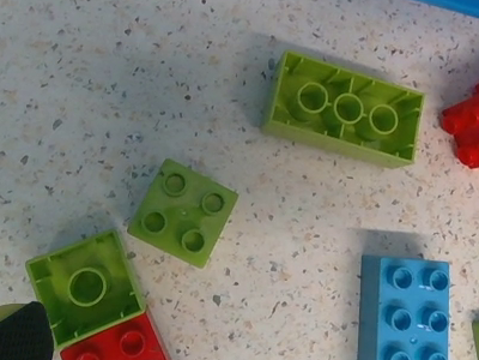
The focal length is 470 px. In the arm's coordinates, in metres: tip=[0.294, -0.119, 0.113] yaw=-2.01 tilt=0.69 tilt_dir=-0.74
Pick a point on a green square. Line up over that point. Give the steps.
Green square: at (185, 210)
Going straight down, the gripper lands at: (212, 286)
Gap right in the image ≈ -0.014 m
Gap up in the image ≈ 0.030 m
Image right, in the arm's axes = (cos(yaw), sin(yaw)) = (cos(-2.01), sin(-2.01)) = (-0.425, -0.905)
Image up, in the arm's axes = (-sin(yaw), cos(yaw)) = (0.905, -0.425)
Move = gap right × image right + gap up × image up = -0.014 × (-0.425, -0.905) + 0.030 × (0.905, -0.425) = (0.033, 0.000) m
New position = tip + move = (0.294, -0.119) + (0.033, 0.000) = (0.327, -0.119) m
Distance to move = √(0.033² + 0.000²) = 0.033 m
Lined up to begin with (within 0.02 m)? 0.033 ≥ 0.02, so no
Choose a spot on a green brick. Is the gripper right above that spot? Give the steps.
Green brick: at (331, 108)
Going straight down, the gripper lands at: (212, 286)
Gap right in the image ≈ 0.044 m
Gap up in the image ≈ 0.073 m
Image right, in the arm's axes = (cos(yaw), sin(yaw)) = (cos(-2.01), sin(-2.01)) = (-0.425, -0.905)
Image up, in the arm's axes = (-sin(yaw), cos(yaw)) = (0.905, -0.425)
Move = gap right × image right + gap up × image up = 0.044 × (-0.425, -0.905) + 0.073 × (0.905, -0.425) = (0.047, -0.071) m
New position = tip + move = (0.294, -0.119) + (0.047, -0.071) = (0.341, -0.190) m
Distance to move = √(0.047² + (-0.071)²) = 0.085 m
Lined up (within 0.02 m)? 0.085 ≥ 0.02, so no
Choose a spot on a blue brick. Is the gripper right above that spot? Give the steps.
Blue brick: at (402, 357)
Going straight down, the gripper lands at: (212, 286)
Gap right in the image ≈ 0.073 m
Gap up in the image ≈ -0.025 m
Image right, in the arm's axes = (cos(yaw), sin(yaw)) = (cos(-2.01), sin(-2.01)) = (-0.425, -0.905)
Image up, in the arm's axes = (-sin(yaw), cos(yaw)) = (0.905, -0.425)
Move = gap right × image right + gap up × image up = 0.073 × (-0.425, -0.905) + (-0.025) × (0.905, -0.425) = (-0.054, -0.055) m
New position = tip + move = (0.294, -0.119) + (-0.054, -0.055) = (0.240, -0.174) m
Distance to move = √((-0.054)² + (-0.055)²) = 0.077 m
Lined up (within 0.02 m)? 0.077 ≥ 0.02, so no
